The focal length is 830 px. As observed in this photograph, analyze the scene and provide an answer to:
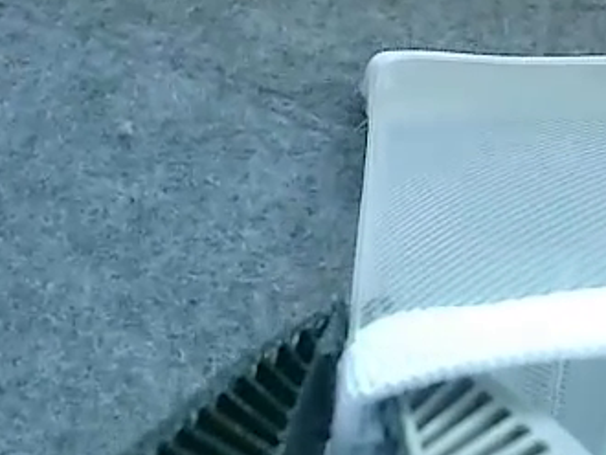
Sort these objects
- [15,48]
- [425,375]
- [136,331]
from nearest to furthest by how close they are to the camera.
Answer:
[425,375] → [136,331] → [15,48]

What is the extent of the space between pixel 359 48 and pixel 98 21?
0.342 ft

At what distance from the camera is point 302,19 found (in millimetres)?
322

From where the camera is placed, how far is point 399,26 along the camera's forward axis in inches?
12.43

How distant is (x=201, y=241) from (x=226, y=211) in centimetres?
1.4

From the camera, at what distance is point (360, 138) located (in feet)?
0.991

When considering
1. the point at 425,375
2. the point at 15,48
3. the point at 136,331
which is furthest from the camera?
the point at 15,48

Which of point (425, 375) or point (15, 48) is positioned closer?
point (425, 375)

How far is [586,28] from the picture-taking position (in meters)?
0.306

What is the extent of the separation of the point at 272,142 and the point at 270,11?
0.187ft

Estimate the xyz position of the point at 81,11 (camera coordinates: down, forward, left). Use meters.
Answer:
(-0.086, 0.336, 0.087)

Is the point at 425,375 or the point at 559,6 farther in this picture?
the point at 559,6

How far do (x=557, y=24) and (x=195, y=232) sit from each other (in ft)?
0.514

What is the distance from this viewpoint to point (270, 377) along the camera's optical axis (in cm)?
11.5

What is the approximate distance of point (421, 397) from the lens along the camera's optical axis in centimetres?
10.6

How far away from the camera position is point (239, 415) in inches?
4.20

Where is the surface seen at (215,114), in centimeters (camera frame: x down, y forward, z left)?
(-4.2, 31.2, 3.2)

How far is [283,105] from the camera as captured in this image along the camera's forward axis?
309 mm

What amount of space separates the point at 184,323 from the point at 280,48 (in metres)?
0.111

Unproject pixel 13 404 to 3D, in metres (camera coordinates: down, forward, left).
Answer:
(0.057, 0.282, 0.093)

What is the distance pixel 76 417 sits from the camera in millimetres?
277

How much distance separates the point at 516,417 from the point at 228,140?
22.2 centimetres
